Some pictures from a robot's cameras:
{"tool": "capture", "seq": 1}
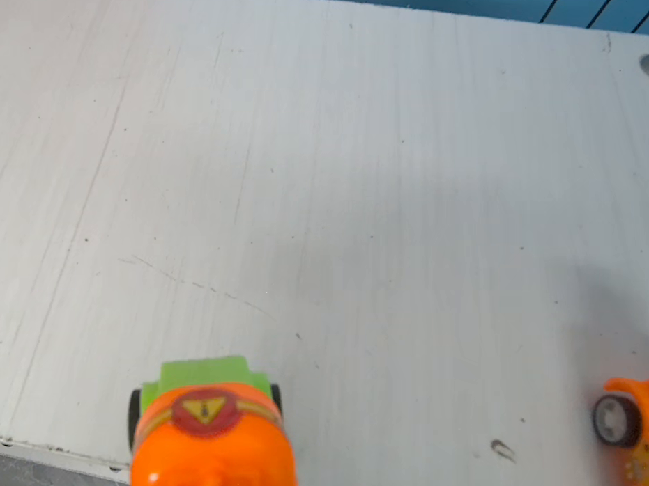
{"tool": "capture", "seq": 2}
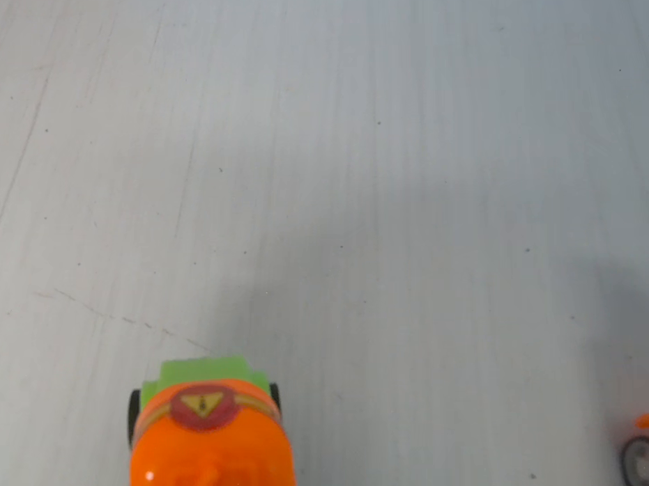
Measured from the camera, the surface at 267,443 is 2.7in away.
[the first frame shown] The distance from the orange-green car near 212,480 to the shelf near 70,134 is 5.9in.
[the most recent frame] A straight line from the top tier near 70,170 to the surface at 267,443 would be 4.2in long.
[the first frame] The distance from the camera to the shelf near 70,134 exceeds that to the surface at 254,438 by 3.8in.
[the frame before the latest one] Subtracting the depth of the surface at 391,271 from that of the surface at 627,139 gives 1.8in.
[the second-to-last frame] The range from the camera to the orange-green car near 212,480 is 2.6in.
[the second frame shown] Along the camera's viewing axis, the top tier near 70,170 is 5.3in out.
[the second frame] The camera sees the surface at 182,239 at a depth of 5.1in.
